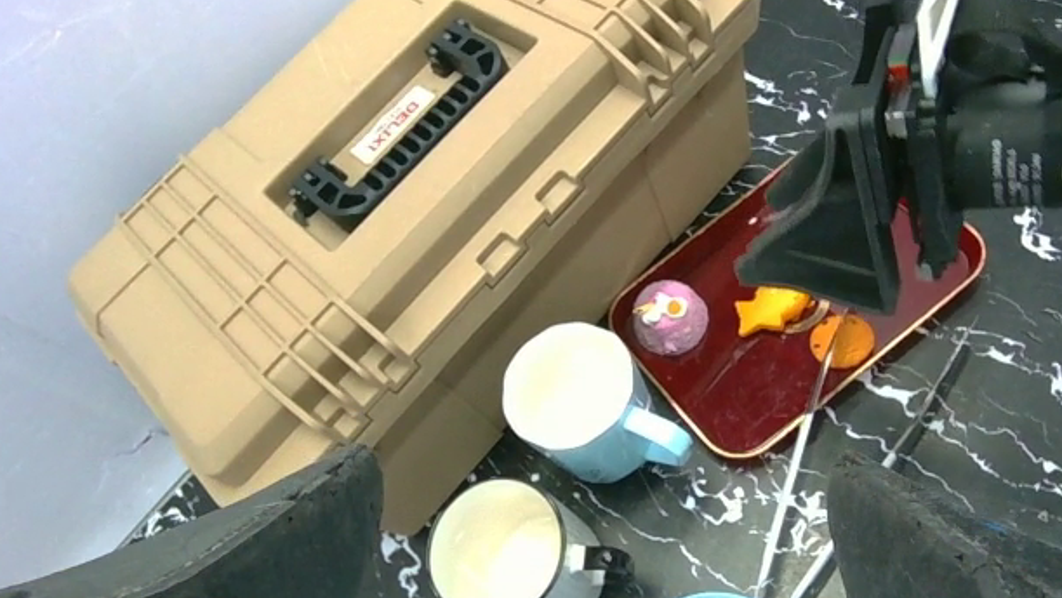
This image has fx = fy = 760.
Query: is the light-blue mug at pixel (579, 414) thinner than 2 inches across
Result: nope
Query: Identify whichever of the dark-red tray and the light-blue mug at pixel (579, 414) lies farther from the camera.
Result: It would be the dark-red tray.
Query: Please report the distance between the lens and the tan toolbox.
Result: Somewhere near 16 inches.
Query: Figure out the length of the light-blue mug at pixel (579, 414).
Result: 4 inches end to end.
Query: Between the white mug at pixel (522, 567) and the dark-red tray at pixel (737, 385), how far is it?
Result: Just about 8 inches.
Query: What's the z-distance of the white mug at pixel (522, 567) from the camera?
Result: The depth is 17 inches.
